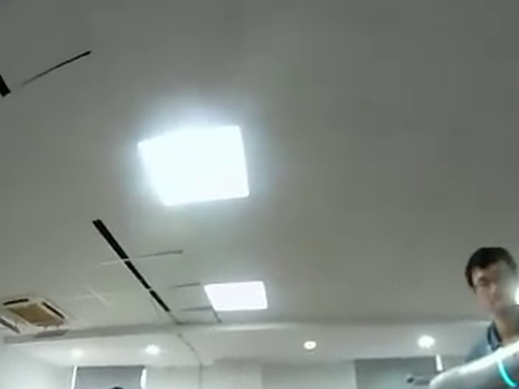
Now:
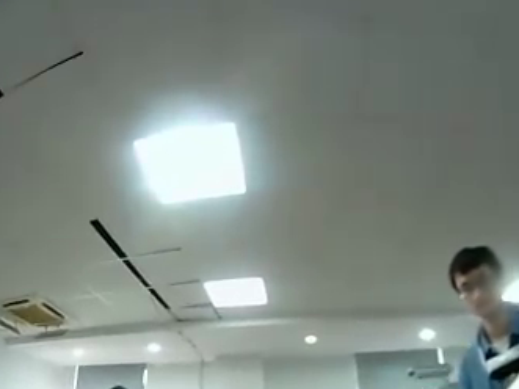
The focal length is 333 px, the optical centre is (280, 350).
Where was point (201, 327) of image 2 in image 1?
[200, 330]
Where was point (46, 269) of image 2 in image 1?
[47, 268]
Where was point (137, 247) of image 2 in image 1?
[138, 248]
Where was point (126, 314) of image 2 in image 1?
[126, 316]
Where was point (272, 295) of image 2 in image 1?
[271, 300]
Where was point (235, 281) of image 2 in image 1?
[236, 285]
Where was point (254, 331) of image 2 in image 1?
[254, 336]
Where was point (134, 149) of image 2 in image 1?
[138, 150]
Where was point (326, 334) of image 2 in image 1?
[325, 340]
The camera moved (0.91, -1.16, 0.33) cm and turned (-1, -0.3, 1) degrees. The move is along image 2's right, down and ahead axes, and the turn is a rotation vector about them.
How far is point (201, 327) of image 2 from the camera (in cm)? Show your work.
In image 1: (200, 330)
Lens distortion: small
Without the rotation = (200, 330) rotated by (1, 0.3, -1) degrees = (201, 326)
Parallax in y = 326 - 327 = -1 px, too small to triangulate
Depth ≈ 408.3 cm
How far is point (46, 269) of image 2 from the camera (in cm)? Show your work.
In image 1: (47, 268)
Lens distortion: too large to triangulate
Depth ≈ 251.6 cm
